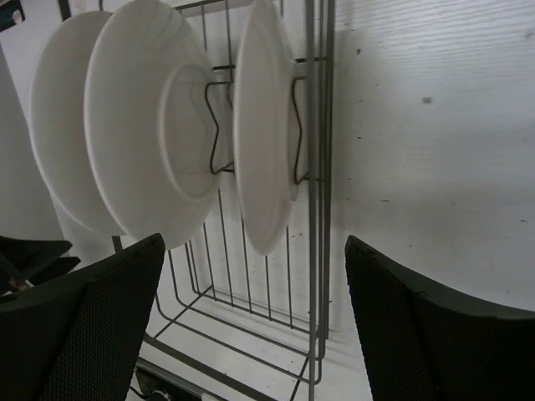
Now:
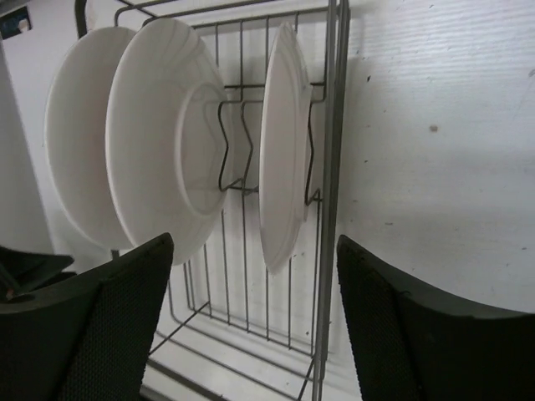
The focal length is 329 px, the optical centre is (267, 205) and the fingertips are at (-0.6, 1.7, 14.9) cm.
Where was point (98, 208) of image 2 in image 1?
[86, 194]
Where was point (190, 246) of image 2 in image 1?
[185, 230]
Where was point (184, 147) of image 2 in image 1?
[169, 131]
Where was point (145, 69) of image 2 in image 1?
[122, 53]
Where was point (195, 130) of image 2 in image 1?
[182, 114]
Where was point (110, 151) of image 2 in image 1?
[91, 137]
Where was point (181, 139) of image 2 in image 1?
[165, 123]
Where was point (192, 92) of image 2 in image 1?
[174, 74]
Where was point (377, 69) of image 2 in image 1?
[367, 41]
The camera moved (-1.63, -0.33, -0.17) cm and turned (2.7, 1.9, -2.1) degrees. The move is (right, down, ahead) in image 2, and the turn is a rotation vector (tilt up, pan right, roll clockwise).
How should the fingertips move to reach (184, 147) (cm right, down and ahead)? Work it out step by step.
Same point in image 1: (169, 131)
Lens distortion: small
Without the rotation = (169, 131) rotated by (-2.7, -1.9, 2.1) degrees = (161, 143)
Disparity in x = 161 − 184 = -23 px
Pixels from centre = 161 − 267 = -106 px
Depth = (focal length × move right − pixels from centre × move ahead) ÷ disparity = (329 × (-1.63) − (-106) × (-0.17)) ÷ (-23) = (-536.27 − 18.02) ÷ (-23) = -554.29 ÷ (-23) = 24.1 cm
Right of the camera = (x − centre x) × depth ÷ focal length = (184 − 267) × 24.1 ÷ 329 = -6.1 cm
Down from the camera = (y − centre y) × depth ÷ focal length = (147 − 205) × 24.1 ÷ 329 = -4.2 cm
From the fingertips = (right, down, depth) − fingertips = (-6.1, -4.2, 24.1) − (-0.6, 1.7, 14.9) = (-5.5, -5.9, 9.2) cm
Would the fingertips close on that exact spot? no
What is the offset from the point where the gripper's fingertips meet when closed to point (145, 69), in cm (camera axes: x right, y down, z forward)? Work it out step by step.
Same point in image 1: (122, 53)
Lens distortion: small
Without the rotation = (122, 53) rotated by (-2.7, -1.9, 2.1) degrees = (117, 64)
Disparity in x = 117 − 145 = -28 px
Pixels from centre = 117 − 267 = -150 px
Depth = (focal length × move right − pixels from centre × move ahead) ÷ disparity = (329 × (-1.63) − (-150) × (-0.17)) ÷ (-28) = (-536.27 − 25.5) ÷ (-28) = -561.77 ÷ (-28) = 20.1 cm
Right of the camera ≈ -7.6 cm
Down from the camera ≈ -8.4 cm
From the fingertips = (right, down, depth) − fingertips = (-7.6, -8.4, 20.1) − (-0.6, 1.7, 14.9) = (-7.0, -10.1, 5.2) cm
Would the fingertips close on that exact spot? no
